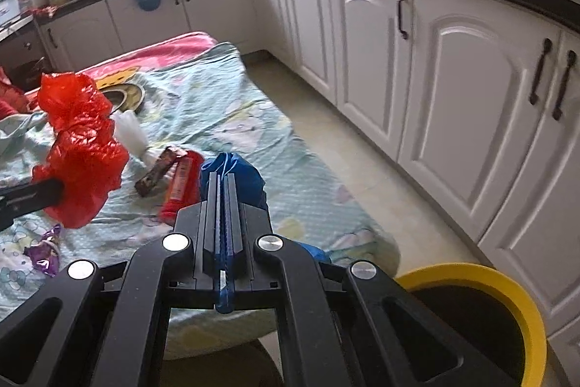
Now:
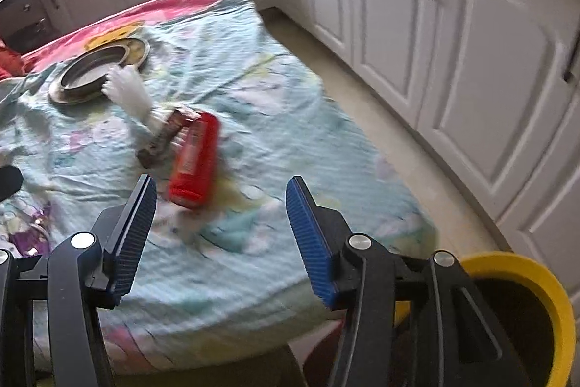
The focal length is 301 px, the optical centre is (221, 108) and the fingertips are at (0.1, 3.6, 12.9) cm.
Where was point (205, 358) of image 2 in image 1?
[189, 347]
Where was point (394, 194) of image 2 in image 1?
[350, 215]
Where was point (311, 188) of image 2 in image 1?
[276, 211]
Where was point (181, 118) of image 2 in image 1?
[172, 155]
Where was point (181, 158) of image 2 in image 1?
[171, 188]
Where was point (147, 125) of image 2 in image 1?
[143, 161]
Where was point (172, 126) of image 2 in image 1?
[164, 162]
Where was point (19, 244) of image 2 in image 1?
[34, 256]
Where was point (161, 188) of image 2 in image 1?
[155, 212]
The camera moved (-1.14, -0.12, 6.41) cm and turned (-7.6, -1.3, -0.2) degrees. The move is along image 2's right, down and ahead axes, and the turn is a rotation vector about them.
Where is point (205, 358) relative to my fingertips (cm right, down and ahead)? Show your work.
In image 1: (189, 347)
Lens distortion: noticeable, but triangulation still works here
With the camera's turn undone = (189, 347) rotated by (7.6, 1.3, 0.2) degrees = (198, 287)
Shift in y = 287 - 358 = -71 px
Pixels from centre = 287 - 108 = 179 px
Depth = (focal length * move down - pixels from centre * move ahead) / shift = (301 * (-0.12) - 179 * 6.41) / (-71) = (-36.12 - 1147.39) / (-71) = -1183.51 / (-71) = 16.7 cm
Right of the camera ≈ -1.1 cm
Down from the camera ≈ 18.7 cm
Offset = (right, down, depth) - fingertips = (-1.1, 18.7, 16.7) - (0.1, 3.6, 12.9) = (-1.2, 15.1, 3.8) cm
Would closing now pinch that exact spot? no
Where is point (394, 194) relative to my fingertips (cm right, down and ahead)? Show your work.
In image 1: (350, 215)
Lens distortion: too large to triangulate
Estimated depth ≈ 21.9 cm
Right of the camera ≈ 14.8 cm
Down from the camera ≈ 7.3 cm
Offset = (right, down, depth) - fingertips = (14.8, 7.3, 21.9) - (0.1, 3.6, 12.9) = (14.7, 3.7, 9.0) cm
Would closing now pinch that exact spot? no
